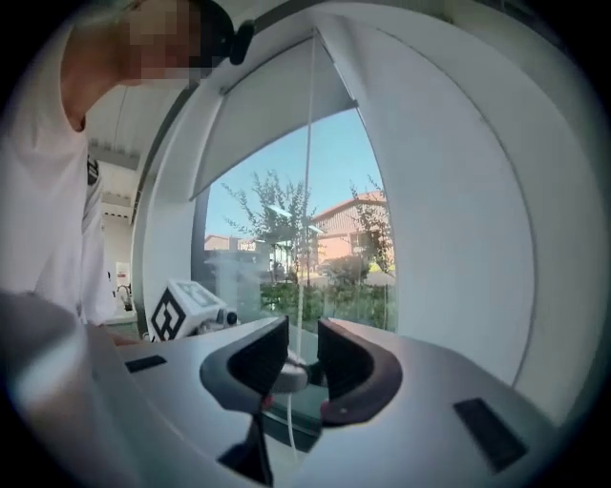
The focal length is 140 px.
Would you say pixel (x=208, y=161) lies more than 1 m from where the camera is? Yes or no?
Answer:
No
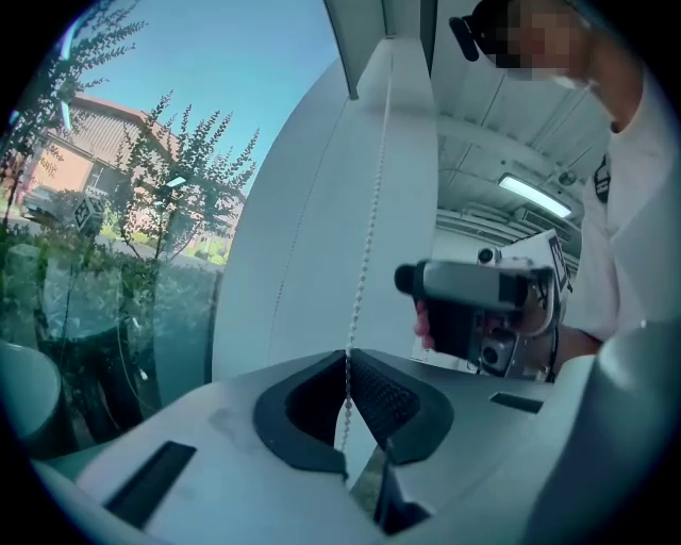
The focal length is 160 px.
Would you say pixel (x=380, y=399) lies more than 0.14 m from where the camera is? Yes or no?
Answer:
No
